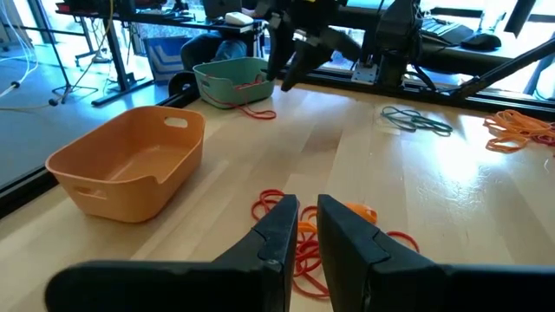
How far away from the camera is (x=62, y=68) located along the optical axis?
277.2 centimetres

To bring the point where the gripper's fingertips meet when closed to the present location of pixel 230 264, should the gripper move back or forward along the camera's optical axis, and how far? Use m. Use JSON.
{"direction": "back", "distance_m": 0.054}

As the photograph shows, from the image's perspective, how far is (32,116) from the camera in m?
2.137

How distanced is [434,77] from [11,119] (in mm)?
2765

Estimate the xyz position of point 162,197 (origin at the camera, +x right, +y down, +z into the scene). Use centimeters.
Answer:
(-11.4, 3.7, 27.2)

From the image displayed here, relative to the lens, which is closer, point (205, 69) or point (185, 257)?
point (185, 257)

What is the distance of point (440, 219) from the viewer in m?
0.298

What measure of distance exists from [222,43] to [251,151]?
6.932ft

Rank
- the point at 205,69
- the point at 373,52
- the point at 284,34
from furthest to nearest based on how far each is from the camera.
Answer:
the point at 373,52, the point at 205,69, the point at 284,34

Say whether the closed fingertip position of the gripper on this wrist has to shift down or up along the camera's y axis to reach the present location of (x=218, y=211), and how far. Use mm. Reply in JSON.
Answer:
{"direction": "down", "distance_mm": 36}

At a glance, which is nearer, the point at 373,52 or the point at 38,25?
the point at 373,52

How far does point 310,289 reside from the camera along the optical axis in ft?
0.718

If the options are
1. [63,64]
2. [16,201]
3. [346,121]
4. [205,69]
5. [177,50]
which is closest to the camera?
[16,201]

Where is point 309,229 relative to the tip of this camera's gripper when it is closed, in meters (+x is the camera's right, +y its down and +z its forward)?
(0.018, 0.048, 0.159)

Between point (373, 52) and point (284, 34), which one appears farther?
point (373, 52)

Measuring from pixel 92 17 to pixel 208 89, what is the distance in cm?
198.8

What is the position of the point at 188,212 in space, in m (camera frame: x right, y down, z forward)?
(-0.093, 0.055, 0.286)

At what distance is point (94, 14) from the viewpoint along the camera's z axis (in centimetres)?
186.9

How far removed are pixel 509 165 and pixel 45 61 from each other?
14.312 ft

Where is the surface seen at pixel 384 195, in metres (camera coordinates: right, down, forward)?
(0.122, 0.043, 0.327)

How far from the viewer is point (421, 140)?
0.446 m

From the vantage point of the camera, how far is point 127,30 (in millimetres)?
2929

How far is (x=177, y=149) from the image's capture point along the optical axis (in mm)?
374

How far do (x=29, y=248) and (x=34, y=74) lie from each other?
12.111ft

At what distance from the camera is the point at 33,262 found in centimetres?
22.9

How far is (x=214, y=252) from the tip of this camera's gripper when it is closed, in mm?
165

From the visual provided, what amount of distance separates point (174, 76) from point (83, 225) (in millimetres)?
363
